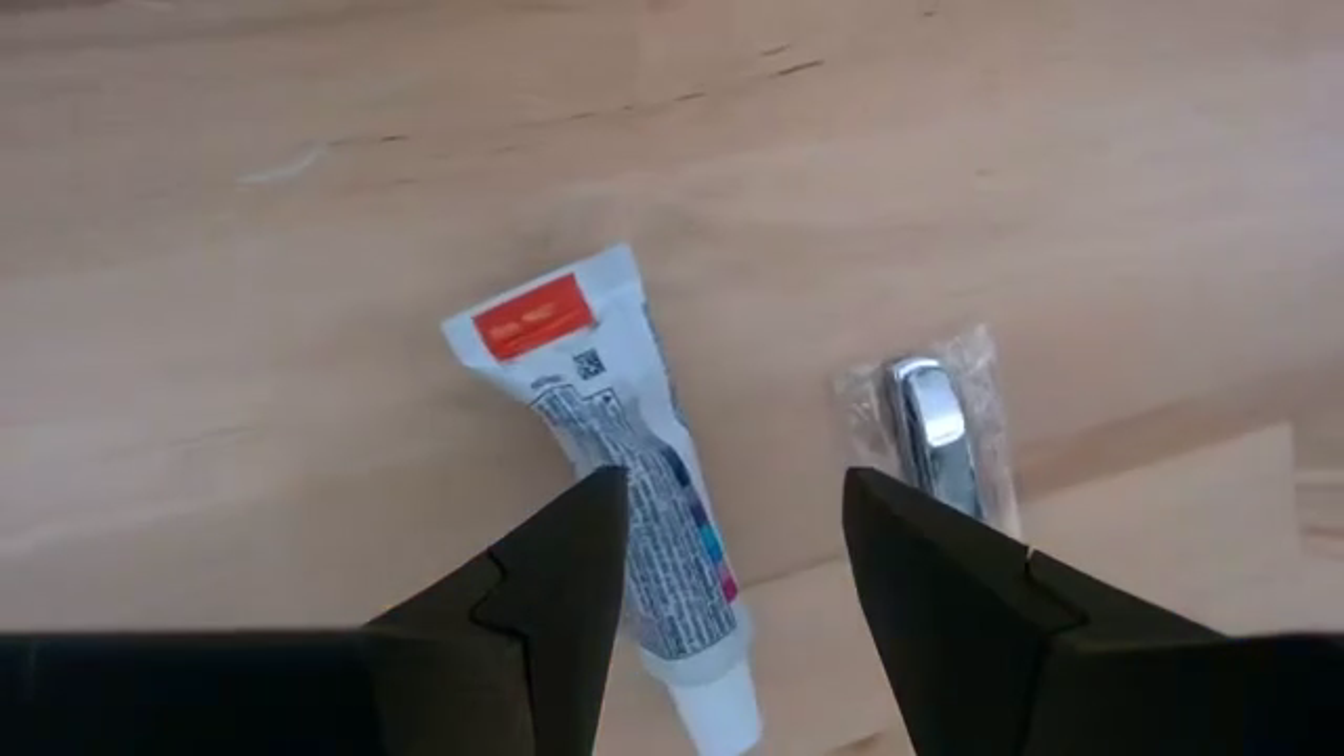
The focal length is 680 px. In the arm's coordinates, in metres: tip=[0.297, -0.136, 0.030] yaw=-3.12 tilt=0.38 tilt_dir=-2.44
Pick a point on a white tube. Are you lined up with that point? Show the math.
White tube: pixel (557, 339)
Going straight down, the gripper lands at: (705, 477)
Error right in the image ≈ -0.026 m
Error up in the image ≈ 0.027 m
Image right, in the arm's axes = (cos(yaw), sin(yaw)) = (cos(-3.12), sin(-3.12)) = (-1.000, -0.022)
Image up, in the arm's axes = (-sin(yaw), cos(yaw)) = (0.022, -1.000)
Move = error right · image right + error up · image up = -0.026 · (-1.000, -0.022) + 0.027 · (0.022, -1.000) = (0.027, -0.026) m
Target = tip + move = (0.297, -0.136) + (0.027, -0.026) = (0.324, -0.162) m
Distance to move = √(0.027² + (-0.026)²) = 0.037 m
Lined up (within 0.02 m)? 0.037 ≥ 0.02, so no
